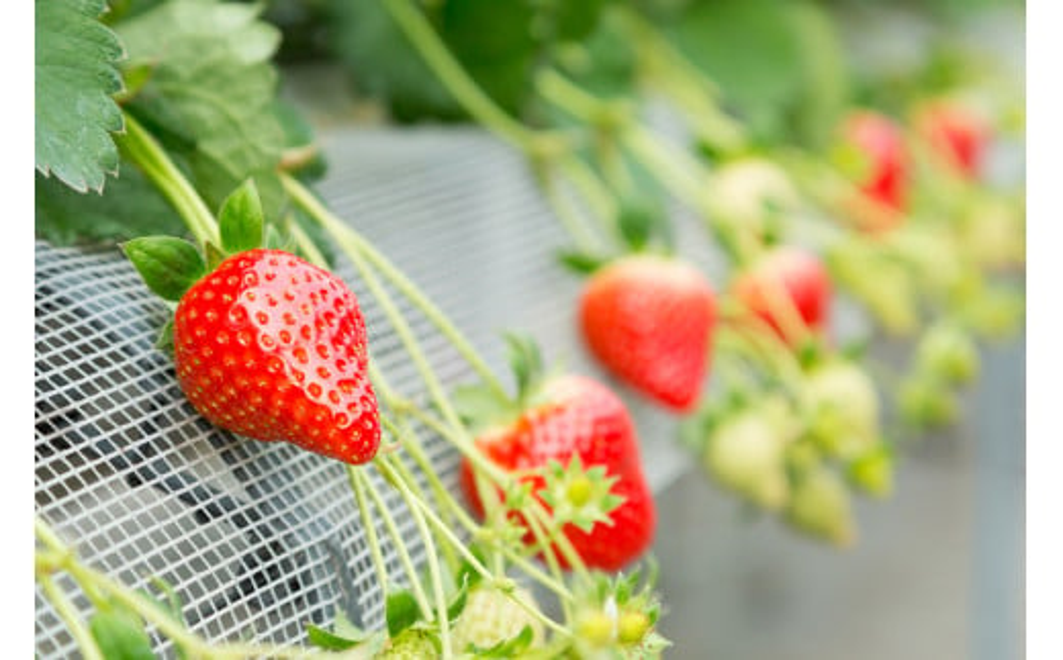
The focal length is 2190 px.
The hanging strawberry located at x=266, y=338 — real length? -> Approx. 5.0 centimetres
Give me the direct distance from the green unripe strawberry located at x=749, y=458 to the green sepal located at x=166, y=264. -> Approx. 19.2 centimetres
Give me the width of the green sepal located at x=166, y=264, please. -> Approx. 1.0 centimetres
